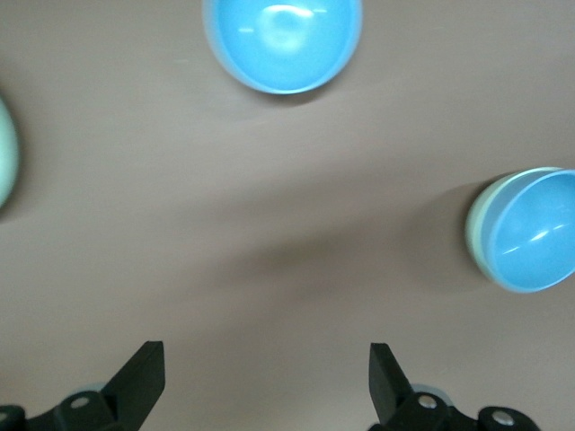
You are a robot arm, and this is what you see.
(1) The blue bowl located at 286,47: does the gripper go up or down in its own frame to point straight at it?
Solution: up
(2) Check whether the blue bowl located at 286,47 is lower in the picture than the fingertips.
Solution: no
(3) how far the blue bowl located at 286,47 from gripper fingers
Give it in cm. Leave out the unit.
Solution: 30.8
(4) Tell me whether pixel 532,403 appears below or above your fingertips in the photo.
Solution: below
